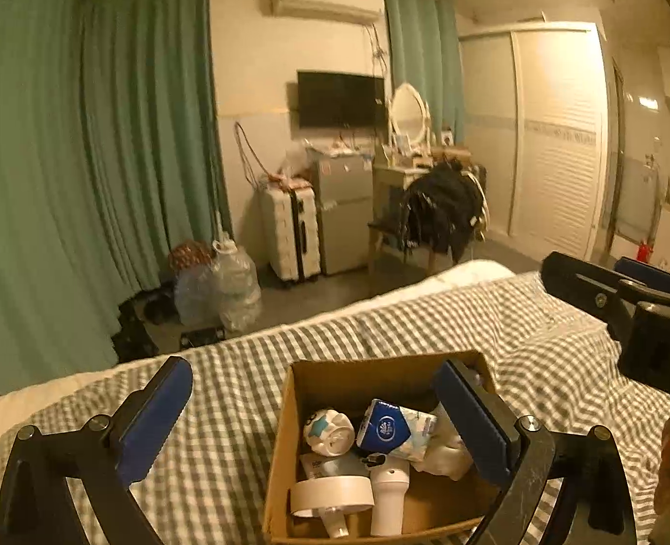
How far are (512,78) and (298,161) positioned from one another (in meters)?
1.955

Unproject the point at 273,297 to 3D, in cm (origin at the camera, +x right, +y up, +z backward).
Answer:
(-37.9, -15.5, -182.6)

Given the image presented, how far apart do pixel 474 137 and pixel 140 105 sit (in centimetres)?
274.8

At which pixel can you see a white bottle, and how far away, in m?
[388,502], 0.235 m

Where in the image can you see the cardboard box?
(320,380)

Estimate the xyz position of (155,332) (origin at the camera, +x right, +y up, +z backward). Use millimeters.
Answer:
(-1035, -347, -1494)

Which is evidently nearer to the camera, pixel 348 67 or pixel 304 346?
pixel 304 346

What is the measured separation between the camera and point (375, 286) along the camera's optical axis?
6.084 feet

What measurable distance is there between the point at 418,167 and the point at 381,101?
0.605 meters

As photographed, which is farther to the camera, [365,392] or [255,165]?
[255,165]

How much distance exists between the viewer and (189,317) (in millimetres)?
1580

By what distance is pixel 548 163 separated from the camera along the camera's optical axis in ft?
5.928

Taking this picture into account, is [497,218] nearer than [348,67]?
No

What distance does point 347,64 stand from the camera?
1.874 metres

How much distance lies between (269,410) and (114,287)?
5.932 ft

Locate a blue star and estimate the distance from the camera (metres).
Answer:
(327,431), 0.284 metres

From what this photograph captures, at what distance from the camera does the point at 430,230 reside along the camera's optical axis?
1.370m

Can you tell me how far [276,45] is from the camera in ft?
5.324

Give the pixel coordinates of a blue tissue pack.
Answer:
(386, 429)

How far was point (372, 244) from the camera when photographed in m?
1.747

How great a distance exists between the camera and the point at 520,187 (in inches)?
83.75
